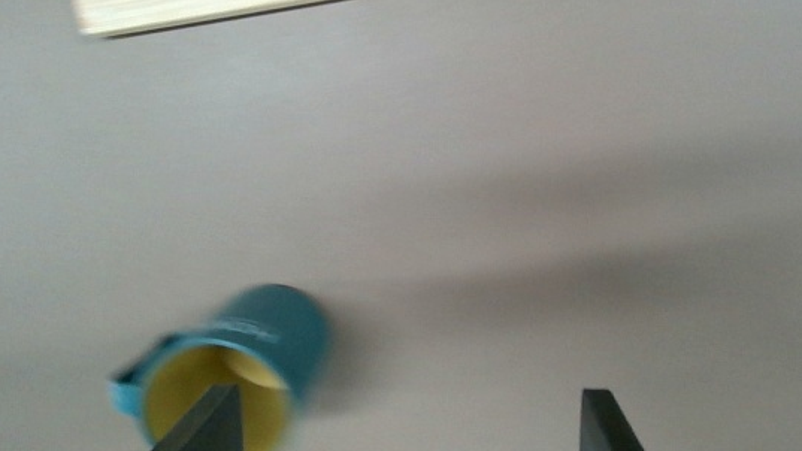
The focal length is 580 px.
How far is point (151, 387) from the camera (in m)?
0.303
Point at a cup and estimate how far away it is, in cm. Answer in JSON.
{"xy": [232, 372], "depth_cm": 36.4}
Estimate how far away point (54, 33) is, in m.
0.366
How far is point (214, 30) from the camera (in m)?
0.363
